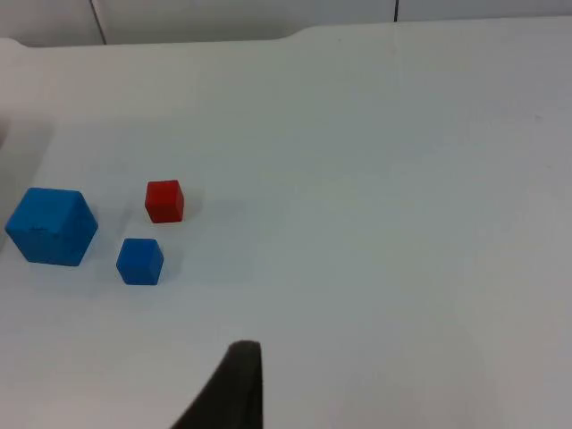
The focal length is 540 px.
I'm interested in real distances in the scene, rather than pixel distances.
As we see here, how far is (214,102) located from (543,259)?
391 millimetres

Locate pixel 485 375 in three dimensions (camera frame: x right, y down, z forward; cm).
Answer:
(14.8, 10.8, 40.6)

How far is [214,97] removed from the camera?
0.647 meters

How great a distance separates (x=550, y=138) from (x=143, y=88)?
18.25 inches

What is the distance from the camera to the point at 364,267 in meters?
0.475

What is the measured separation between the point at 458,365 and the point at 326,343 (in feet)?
0.328

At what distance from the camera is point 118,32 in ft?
2.471

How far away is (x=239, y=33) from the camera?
75.8cm

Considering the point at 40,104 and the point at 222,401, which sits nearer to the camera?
the point at 222,401

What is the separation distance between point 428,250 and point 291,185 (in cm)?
15.0

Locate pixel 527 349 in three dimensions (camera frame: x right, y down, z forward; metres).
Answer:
(0.184, 0.091, 0.417)

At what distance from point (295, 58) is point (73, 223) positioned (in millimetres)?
357

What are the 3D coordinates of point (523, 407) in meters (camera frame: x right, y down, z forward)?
(0.168, 0.126, 0.388)

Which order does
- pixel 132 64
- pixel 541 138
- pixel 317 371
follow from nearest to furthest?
pixel 317 371, pixel 541 138, pixel 132 64

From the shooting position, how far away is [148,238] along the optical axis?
1.685ft

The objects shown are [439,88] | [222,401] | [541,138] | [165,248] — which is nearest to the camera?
[222,401]

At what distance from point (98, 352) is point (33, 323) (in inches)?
2.70

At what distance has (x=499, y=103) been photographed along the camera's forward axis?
608 millimetres

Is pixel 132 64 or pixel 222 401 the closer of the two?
pixel 222 401

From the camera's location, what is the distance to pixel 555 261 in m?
0.468

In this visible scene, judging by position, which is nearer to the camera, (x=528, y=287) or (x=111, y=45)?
(x=528, y=287)

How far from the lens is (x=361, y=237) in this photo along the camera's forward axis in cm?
49.7

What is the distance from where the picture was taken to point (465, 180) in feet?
1.756
